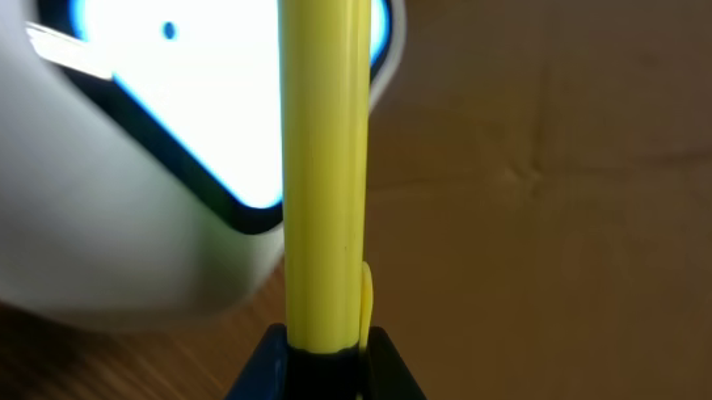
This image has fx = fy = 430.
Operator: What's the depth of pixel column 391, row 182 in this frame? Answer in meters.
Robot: 0.227 meters.
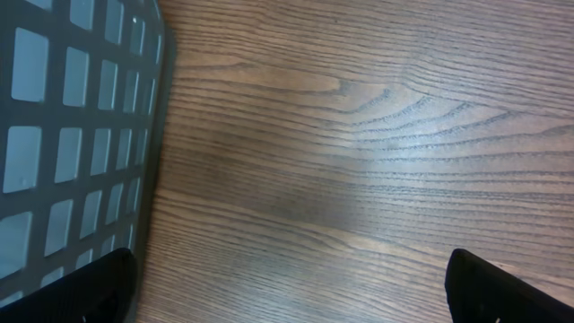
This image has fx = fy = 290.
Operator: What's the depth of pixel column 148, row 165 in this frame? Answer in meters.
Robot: 0.238 meters.
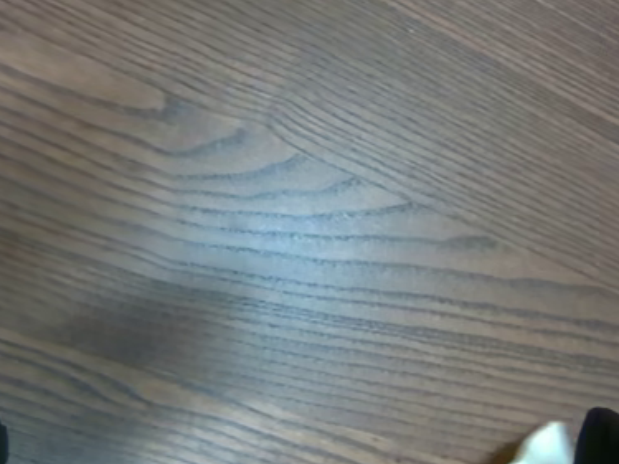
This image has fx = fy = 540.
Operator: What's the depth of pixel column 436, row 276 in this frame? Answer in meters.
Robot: 0.287 meters.
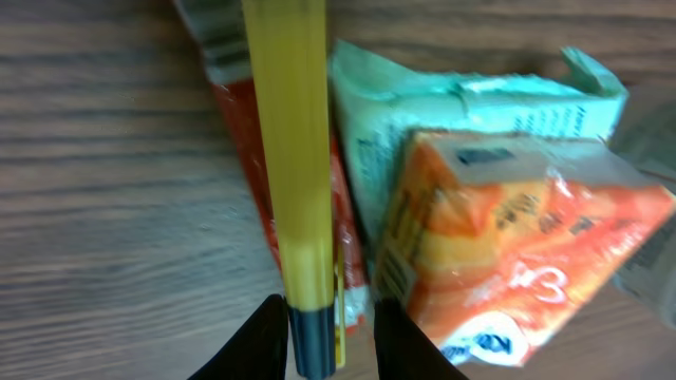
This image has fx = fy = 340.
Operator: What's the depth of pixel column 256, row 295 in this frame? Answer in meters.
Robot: 0.133 meters.
